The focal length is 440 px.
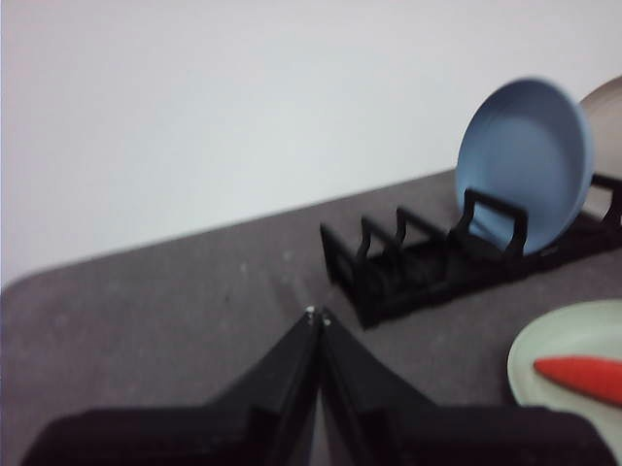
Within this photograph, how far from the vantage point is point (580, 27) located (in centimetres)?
85.1

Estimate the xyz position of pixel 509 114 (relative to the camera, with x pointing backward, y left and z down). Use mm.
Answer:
(-536, -231, -145)

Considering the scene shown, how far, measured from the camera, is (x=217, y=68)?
2.351 feet

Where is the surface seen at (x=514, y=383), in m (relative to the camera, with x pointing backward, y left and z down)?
(-0.321, -0.142, 0.109)

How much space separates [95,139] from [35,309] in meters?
0.273

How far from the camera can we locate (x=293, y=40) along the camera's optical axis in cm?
73.3

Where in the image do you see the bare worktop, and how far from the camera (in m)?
(175, 301), 0.572 m

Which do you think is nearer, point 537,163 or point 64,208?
point 537,163

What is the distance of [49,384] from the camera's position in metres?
0.452

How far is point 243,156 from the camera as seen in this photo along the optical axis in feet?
2.552

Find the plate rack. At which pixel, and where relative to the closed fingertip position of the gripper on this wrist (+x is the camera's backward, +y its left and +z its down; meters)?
[428,267], offset (-0.391, -0.130, 0.013)

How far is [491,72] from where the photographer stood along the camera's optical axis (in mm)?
845

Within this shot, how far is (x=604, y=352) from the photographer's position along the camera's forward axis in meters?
0.362

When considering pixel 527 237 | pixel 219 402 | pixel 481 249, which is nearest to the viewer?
pixel 219 402

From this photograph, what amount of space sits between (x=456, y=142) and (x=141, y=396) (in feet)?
2.391

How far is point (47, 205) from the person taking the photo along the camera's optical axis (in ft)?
2.350

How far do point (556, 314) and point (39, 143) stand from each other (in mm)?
734

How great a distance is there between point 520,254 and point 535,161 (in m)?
0.111

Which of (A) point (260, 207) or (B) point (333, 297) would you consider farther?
(A) point (260, 207)
